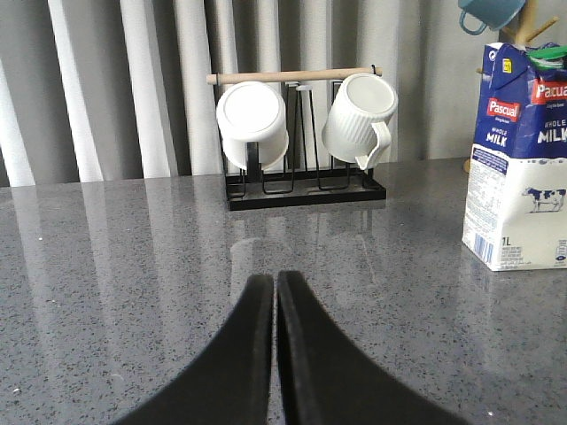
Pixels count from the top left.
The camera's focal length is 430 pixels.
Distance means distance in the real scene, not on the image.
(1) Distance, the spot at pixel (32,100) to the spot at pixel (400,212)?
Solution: Roughly 602 millimetres
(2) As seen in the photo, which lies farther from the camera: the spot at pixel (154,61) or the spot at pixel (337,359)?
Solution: The spot at pixel (154,61)
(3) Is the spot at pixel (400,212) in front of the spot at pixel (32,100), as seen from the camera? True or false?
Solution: True
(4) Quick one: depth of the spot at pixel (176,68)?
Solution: Roughly 734 millimetres
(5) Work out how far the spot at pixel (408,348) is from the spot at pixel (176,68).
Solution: Roughly 595 millimetres
